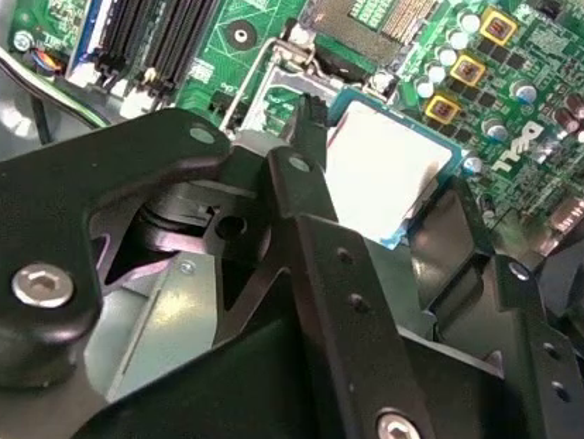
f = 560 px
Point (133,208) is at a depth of 0.095 m.
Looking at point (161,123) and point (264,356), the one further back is point (161,123).
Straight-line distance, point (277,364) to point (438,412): 0.025 m.
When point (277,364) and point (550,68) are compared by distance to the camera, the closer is point (277,364).
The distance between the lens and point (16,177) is 0.081 m.
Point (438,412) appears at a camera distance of 0.079 m.
